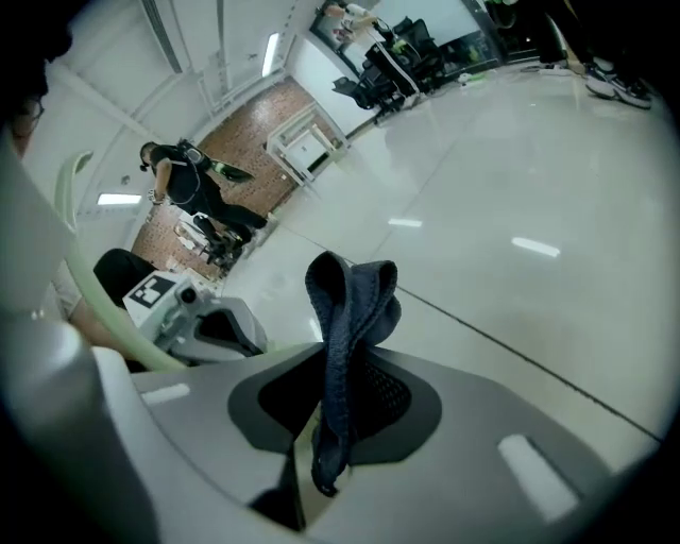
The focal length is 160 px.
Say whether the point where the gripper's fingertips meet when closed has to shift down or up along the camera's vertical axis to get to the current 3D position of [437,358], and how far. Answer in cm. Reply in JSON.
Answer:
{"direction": "down", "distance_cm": 4.1}

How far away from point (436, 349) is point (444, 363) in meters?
0.018

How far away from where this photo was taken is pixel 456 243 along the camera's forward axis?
0.622ft

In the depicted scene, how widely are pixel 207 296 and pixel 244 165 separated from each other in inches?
162.65

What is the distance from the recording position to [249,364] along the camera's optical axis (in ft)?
0.217

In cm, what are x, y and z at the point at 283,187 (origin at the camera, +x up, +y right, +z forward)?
(186.8, -139.2, 350.5)

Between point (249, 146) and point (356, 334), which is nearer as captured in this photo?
point (356, 334)

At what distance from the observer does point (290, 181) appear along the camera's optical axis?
3558 mm

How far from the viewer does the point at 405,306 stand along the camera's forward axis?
0.632 ft

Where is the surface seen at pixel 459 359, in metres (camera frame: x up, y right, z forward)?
(-0.090, 0.113, 0.119)

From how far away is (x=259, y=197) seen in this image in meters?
3.300

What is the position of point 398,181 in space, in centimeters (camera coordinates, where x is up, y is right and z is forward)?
(22.8, 15.6, 39.1)

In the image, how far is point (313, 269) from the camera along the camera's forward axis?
0.109m

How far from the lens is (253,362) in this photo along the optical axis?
6.8 cm

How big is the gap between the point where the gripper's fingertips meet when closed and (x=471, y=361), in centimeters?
13.3

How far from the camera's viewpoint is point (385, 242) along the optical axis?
28.8 centimetres

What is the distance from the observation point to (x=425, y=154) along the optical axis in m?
0.384

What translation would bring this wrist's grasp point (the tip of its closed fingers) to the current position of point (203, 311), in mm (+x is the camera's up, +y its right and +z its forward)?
(-2, -156, 45)

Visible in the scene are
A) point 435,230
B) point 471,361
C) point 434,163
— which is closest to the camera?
point 471,361

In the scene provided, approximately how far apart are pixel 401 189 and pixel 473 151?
7.90 inches

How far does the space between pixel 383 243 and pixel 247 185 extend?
13.079 feet

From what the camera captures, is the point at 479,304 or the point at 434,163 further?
the point at 434,163

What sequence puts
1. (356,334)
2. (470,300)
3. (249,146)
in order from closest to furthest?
(356,334) → (470,300) → (249,146)

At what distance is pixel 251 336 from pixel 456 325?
199 millimetres

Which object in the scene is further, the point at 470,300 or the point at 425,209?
the point at 425,209

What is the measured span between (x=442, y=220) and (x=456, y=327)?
0.168m

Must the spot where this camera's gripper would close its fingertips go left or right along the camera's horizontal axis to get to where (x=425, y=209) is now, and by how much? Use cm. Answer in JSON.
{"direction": "right", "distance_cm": 16.1}
